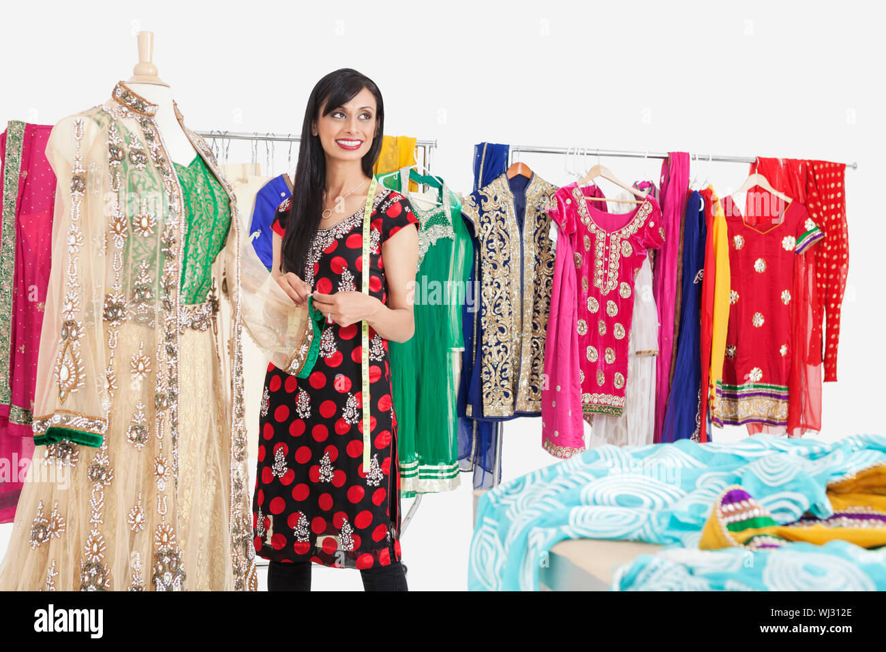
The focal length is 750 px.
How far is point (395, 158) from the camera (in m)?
2.850
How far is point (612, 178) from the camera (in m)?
3.049
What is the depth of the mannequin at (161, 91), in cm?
159.0
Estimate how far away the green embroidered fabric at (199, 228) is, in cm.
159.3
